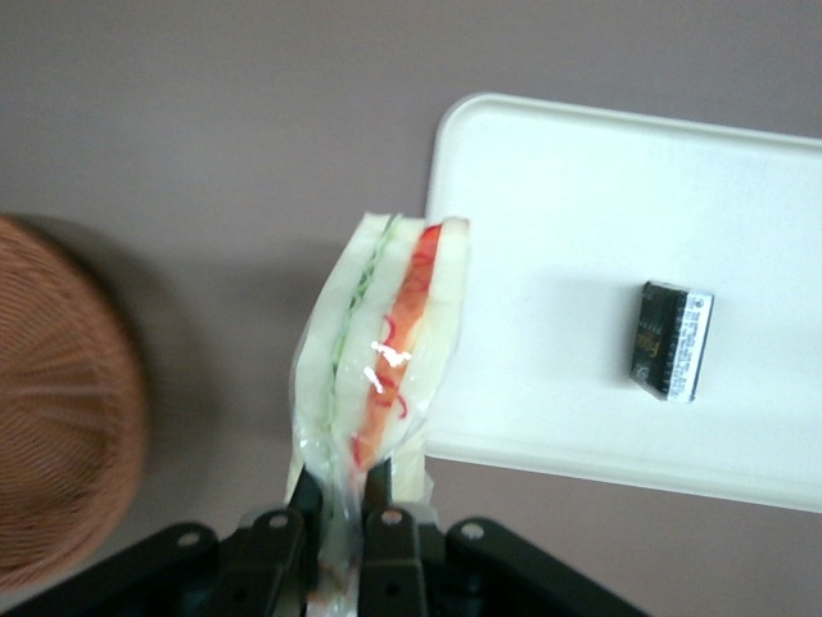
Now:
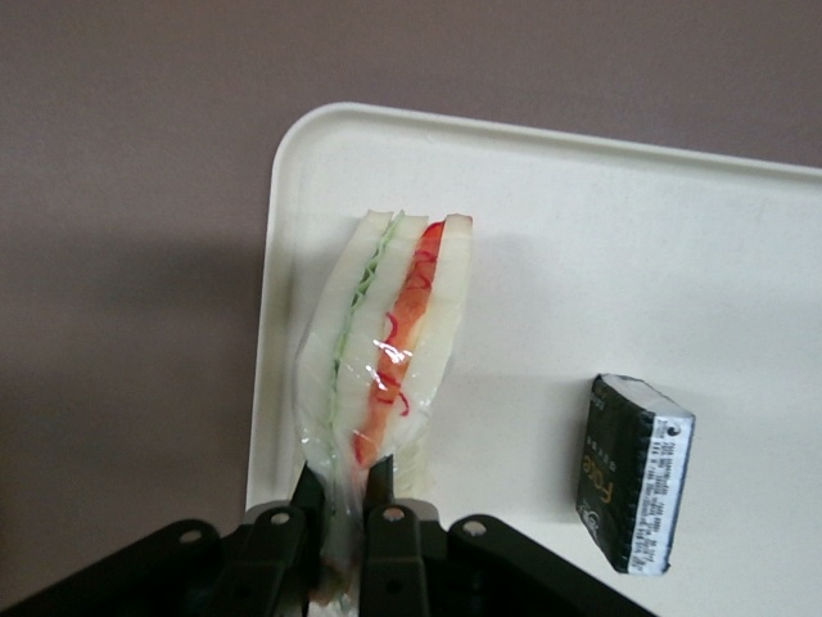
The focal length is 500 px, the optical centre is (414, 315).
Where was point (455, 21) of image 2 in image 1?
[558, 41]
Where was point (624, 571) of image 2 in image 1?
[665, 399]
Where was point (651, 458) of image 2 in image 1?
[684, 322]
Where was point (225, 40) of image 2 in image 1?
[407, 54]
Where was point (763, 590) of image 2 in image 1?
[760, 437]
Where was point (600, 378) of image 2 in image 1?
[649, 283]
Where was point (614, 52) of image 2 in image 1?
[665, 60]
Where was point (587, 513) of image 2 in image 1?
[639, 371]
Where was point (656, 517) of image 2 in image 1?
[687, 362]
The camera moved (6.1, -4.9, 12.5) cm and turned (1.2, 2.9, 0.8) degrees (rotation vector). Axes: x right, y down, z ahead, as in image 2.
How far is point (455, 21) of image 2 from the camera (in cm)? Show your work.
In image 1: (558, 41)
Lens distortion: small
Corrected for the turn = (558, 41) rotated by (-1.2, -2.9, -0.8) degrees = (526, 56)
Disparity in x = 526 - 455 = 71 px
Pixels from centre = 526 - 414 = 112 px
Depth = (focal length × move right - pixels from centre × move ahead) / disparity = (500 × 6.1 - 112 × 12.5) / 71 = (3050 - 1400) / 71 = 1650 / 71 = 23.2 cm
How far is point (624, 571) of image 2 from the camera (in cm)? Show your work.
In image 1: (665, 399)
Lens distortion: small
Corrected for the turn = (665, 399) rotated by (-1.2, -2.9, -0.8) degrees = (636, 404)
Disparity in y = 404 - 571 = -167 px
Pixels from centre = 404 - 315 = 89 px
Depth = (focal length × move down - pixels from centre × move ahead) / disparity = (500 × (-4.9) - 89 × 12.5) / (-167) = (-2450 - 1112.5) / (-167) = -3562.5 / (-167) = 21.3 cm
